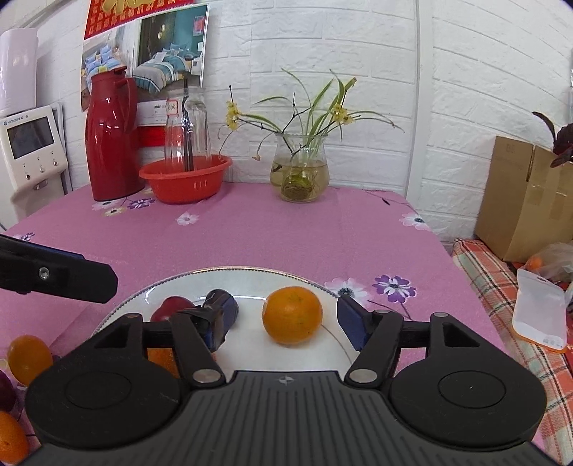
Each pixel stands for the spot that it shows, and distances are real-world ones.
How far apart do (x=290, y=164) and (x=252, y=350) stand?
0.335m

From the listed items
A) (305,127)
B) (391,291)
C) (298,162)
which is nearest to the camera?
(391,291)

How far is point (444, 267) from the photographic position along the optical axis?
0.285 metres

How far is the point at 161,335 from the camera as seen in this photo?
8.3cm

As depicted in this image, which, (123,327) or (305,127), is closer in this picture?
(123,327)

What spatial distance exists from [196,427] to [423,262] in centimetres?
32.0

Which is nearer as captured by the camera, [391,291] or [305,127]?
[391,291]

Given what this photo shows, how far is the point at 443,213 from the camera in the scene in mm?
555

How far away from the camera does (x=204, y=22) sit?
0.403m

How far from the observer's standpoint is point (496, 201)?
1.514 feet

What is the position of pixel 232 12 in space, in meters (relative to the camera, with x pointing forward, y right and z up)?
(0.408, -0.117, 0.465)

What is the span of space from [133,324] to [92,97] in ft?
2.034

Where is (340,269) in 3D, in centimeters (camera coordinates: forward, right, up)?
(28.9, 5.8, -3.9)

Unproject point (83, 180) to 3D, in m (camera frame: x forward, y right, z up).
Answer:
(0.628, -0.623, 0.163)

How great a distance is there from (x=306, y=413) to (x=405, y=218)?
42.7 centimetres

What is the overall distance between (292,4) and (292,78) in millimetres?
171

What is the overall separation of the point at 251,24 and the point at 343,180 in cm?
39.3

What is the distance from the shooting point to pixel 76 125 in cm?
54.8

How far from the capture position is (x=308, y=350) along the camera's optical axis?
0.179 m

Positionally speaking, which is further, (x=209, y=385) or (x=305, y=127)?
(x=305, y=127)

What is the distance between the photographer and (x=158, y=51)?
44.0 cm

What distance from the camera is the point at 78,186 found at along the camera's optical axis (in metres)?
0.640

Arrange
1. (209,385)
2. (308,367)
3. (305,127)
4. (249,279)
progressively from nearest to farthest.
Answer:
(209,385)
(308,367)
(249,279)
(305,127)
